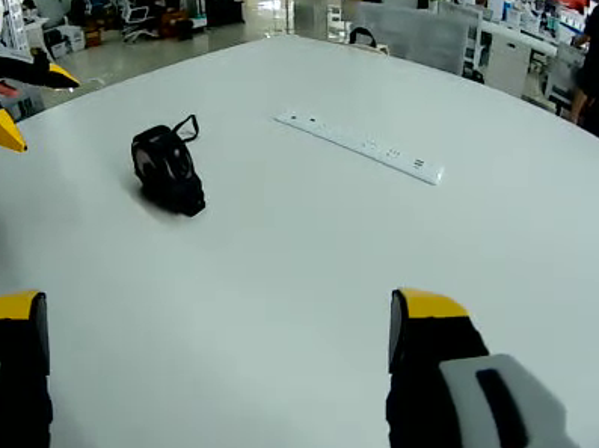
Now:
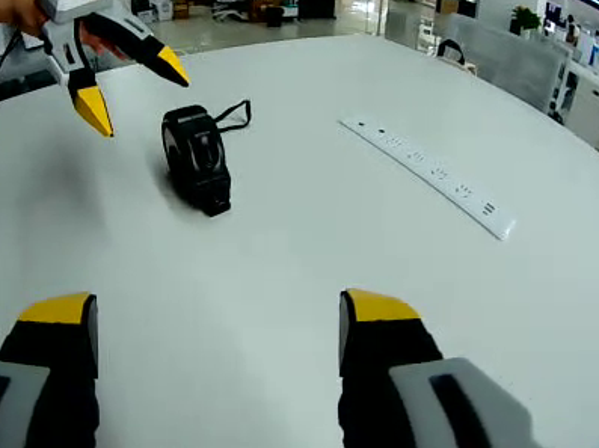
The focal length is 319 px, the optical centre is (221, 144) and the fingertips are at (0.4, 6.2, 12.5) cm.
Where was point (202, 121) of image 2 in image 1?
[169, 137]
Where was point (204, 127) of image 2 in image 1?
[172, 142]
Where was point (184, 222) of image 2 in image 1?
[167, 227]
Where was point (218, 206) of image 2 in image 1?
[197, 206]
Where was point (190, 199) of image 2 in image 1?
[169, 206]
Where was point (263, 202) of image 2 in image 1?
[230, 200]
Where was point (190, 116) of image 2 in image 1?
[158, 136]
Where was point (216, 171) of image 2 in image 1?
[188, 177]
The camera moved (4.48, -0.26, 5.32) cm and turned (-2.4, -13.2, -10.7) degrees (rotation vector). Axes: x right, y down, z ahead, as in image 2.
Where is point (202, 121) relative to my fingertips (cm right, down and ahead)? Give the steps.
Same point in image 1: (169, 137)
Lens distortion: small
Corrected for the turn = (169, 137) rotated by (2.4, 13.2, 10.7) degrees = (246, 121)
Shift in x = 246 - 202 = 44 px
Pixels from centre = 246 - 221 = 25 px
Depth = (focal length · move right - pixels from centre · move ahead) / shift = (319 · 4.48 - 25 · 5.32) / 44 = (1429.12 - 133) / 44 = 1296.12 / 44 = 29.5 cm
Right of the camera = (x - centre x) · depth / focal length = (202 - 221) · 29.5 / 319 = -1.8 cm
Down from the camera = (y - centre y) · depth / focal length = (121 - 144) · 29.5 / 319 = -2.1 cm
From the fingertips = (right, down, depth) - fingertips = (-1.8, -2.1, 29.5) - (0.4, 6.2, 12.5) = (-2.2, -8.3, 17.0) cm
Between the fingers? no
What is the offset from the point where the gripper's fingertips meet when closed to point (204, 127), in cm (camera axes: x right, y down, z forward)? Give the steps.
Same point in image 1: (172, 142)
Lens distortion: small
Corrected for the turn = (172, 142) rotated by (2.4, 13.2, 10.7) degrees = (248, 127)
Shift in x = 248 - 204 = 44 px
Pixels from centre = 248 - 221 = 27 px
Depth = (focal length · move right - pixels from centre · move ahead) / shift = (319 · 4.48 - 27 · 5.32) / 44 = (1429.12 - 143.64) / 44 = 1285.48 / 44 = 29.2 cm
Right of the camera = (x - centre x) · depth / focal length = (204 - 221) · 29.2 / 319 = -1.6 cm
Down from the camera = (y - centre y) · depth / focal length = (127 - 144) · 29.2 / 319 = -1.6 cm
From the fingertips = (right, down, depth) - fingertips = (-1.6, -1.6, 29.2) - (0.4, 6.2, 12.5) = (-2.0, -7.8, 16.7) cm
Between the fingers? no
